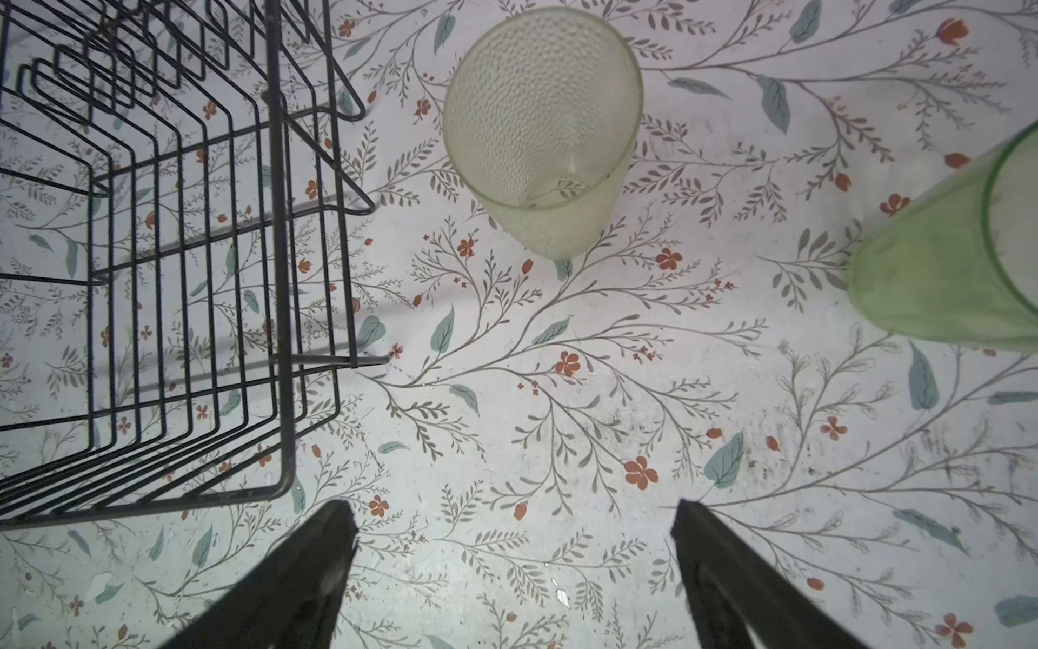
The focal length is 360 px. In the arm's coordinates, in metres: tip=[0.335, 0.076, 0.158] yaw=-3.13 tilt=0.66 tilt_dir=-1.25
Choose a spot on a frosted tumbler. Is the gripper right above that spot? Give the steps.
Frosted tumbler: pixel (542, 113)
Going straight down, the gripper lands at: (563, 433)
Error right in the image ≈ -0.001 m
Error up in the image ≈ 0.167 m
Image right, in the arm's axes = (cos(yaw), sin(yaw)) = (cos(-3.13), sin(-3.13)) = (-1.000, -0.012)
Image up, in the arm's axes = (-sin(yaw), cos(yaw)) = (0.012, -1.000)
Move = error right × image right + error up × image up = -0.001 × (-1.000, -0.012) + 0.167 × (0.012, -1.000) = (0.003, -0.167) m
New position = tip + move = (0.335, 0.076) + (0.003, -0.167) = (0.338, -0.091) m
Distance to move = √(0.003² + (-0.167)²) = 0.167 m
Lined up (within 0.02 m)? 0.167 ≥ 0.02, so no
